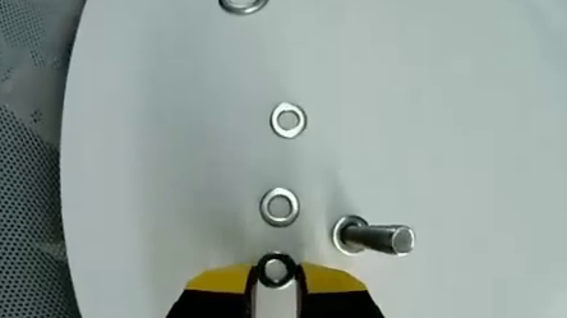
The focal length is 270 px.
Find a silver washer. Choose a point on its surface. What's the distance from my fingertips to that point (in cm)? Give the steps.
Where the fingertips would meet: pixel (288, 255), depth ≈ 12.8 cm
Silver washer: pixel (277, 192), depth ≈ 13.3 cm
Ahead = object depth − fingertip depth = 13.3 − 12.8 = 0.5 cm
Right of the fingertips ≈ -0.5 cm
Down from the fingertips ≈ -3.2 cm
Total distance = √(ahead² + right² + down²) = √(0.5² + (-0.5)² + (-3.2)²) = 3.3 cm
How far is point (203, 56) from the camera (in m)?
0.16
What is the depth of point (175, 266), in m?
0.12
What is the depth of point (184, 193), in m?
0.13
